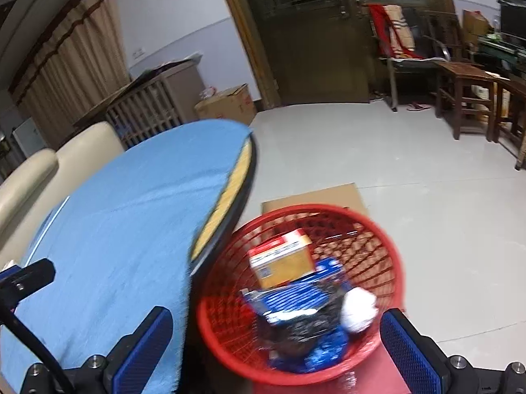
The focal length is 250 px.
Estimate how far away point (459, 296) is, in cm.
67.9
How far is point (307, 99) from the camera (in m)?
2.264
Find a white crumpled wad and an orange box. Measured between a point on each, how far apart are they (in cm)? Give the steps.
White crumpled wad: at (360, 308), depth ≈ 29.0 cm
Orange box: at (285, 259), depth ≈ 33.2 cm
Offset across the image ≈ 11.0 cm
Depth offset = 33.2 - 29.0 = 4.2 cm
Straight-line distance = sqrt(offset across the image^2 + depth offset^2) = sqrt(11.0^2 + 4.2^2) = 11.8 cm
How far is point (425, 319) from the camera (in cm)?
68.0
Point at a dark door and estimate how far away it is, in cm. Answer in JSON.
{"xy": [311, 30], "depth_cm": 165.5}
